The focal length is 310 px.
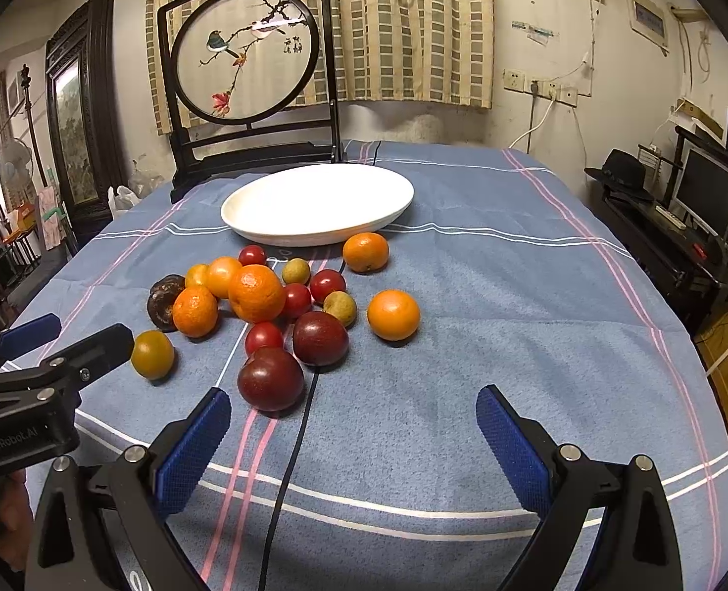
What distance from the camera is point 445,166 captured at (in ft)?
1.83

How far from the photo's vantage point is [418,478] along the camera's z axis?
0.472 feet

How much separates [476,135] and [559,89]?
0.45m

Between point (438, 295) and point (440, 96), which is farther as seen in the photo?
point (440, 96)

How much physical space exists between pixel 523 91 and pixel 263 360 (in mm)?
1305

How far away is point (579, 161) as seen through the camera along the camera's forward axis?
983mm

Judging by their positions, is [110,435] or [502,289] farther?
[502,289]

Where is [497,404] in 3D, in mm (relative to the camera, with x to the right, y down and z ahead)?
(47, 37, 94)

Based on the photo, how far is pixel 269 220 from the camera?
0.38m

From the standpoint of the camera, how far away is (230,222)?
0.32 m

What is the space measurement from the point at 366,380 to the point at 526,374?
115 millimetres

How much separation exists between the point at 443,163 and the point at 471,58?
0.61 metres

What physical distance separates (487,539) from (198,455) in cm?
14.4

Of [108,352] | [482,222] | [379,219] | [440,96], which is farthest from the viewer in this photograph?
[440,96]

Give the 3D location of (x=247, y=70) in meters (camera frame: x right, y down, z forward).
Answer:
(-0.211, -0.418, 0.420)

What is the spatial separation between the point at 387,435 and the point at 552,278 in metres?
0.23

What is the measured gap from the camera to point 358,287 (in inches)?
10.80

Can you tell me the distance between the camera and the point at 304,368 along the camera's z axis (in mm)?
209

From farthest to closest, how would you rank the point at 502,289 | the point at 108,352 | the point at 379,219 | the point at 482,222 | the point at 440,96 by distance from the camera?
the point at 440,96 > the point at 482,222 > the point at 379,219 > the point at 502,289 > the point at 108,352

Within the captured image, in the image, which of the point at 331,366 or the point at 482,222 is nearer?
the point at 331,366

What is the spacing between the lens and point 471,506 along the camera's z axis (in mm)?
127

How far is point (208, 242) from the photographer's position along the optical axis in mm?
359

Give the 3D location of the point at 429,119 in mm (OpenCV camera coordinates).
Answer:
(263, -694, 1043)
